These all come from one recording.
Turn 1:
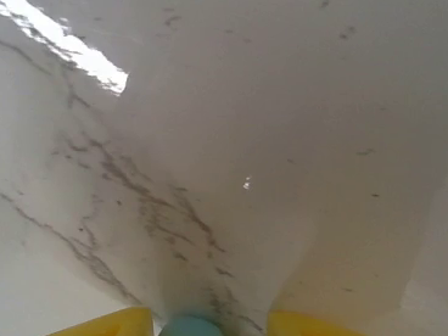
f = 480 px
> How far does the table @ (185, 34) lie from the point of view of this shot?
Roughly 6.4 cm.
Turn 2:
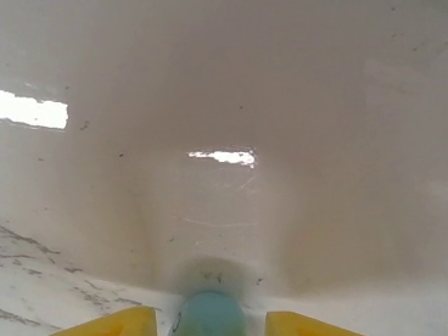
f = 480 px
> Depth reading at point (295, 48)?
Maybe 7.0 cm.
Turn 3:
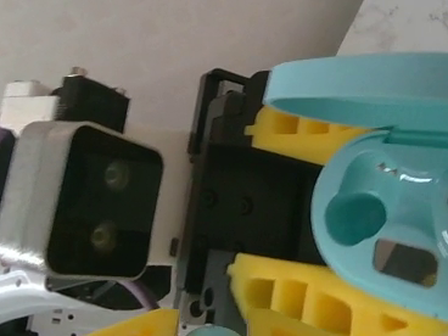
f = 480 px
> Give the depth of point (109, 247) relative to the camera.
Point (109, 247) sits about 13.9 cm away.
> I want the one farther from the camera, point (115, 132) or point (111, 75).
It's point (111, 75).
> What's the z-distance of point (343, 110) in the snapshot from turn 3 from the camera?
Roughly 11.1 cm.
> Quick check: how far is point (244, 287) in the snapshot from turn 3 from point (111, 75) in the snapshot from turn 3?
Just about 58.3 cm.
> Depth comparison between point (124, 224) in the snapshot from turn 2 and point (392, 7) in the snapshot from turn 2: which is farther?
Point (124, 224) in the snapshot from turn 2 is deeper.
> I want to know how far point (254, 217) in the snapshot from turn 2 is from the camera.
I'd say 8.9 cm.
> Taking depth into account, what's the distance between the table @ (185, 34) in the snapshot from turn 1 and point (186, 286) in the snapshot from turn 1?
4.9 cm
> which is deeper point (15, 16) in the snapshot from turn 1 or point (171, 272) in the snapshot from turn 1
My answer is point (171, 272) in the snapshot from turn 1.
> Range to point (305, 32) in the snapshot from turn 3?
Point (305, 32) in the snapshot from turn 3 sits about 75.3 cm away.
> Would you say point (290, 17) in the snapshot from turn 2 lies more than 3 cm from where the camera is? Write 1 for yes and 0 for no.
1
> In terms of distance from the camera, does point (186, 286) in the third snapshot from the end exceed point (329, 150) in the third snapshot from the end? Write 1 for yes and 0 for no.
1
